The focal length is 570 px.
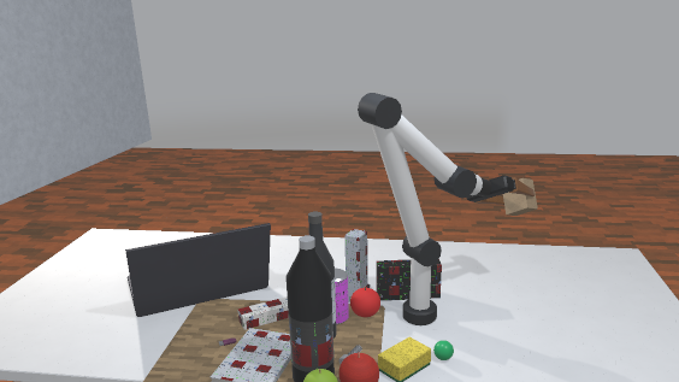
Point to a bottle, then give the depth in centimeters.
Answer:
(310,312), 108.8 centimeters

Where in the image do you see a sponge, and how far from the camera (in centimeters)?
[405,359], 116.2 centimeters

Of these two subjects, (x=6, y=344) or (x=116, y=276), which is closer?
(x=6, y=344)

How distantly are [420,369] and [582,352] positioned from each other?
36.4cm

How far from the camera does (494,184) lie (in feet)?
4.321

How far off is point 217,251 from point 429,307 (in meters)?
0.533

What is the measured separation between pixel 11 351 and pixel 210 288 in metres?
0.464

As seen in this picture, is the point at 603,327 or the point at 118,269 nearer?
the point at 603,327

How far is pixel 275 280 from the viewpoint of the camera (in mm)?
1595

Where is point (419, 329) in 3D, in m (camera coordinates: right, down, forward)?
(0.189, 0.326, 1.341)

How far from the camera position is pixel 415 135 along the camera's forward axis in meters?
1.183

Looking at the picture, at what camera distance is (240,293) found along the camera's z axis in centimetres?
152.2

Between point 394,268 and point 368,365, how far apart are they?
1.242 ft

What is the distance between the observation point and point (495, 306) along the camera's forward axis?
4.693 ft

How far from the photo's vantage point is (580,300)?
1.448 meters

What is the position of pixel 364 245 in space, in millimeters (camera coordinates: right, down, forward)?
(61, 134, 1420)

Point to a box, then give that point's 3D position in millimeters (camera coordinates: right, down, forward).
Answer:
(356, 260), at (43, 172, 1413)

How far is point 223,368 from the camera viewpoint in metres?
1.194

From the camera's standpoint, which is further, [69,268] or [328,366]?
[69,268]

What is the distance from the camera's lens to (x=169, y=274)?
54.56 inches
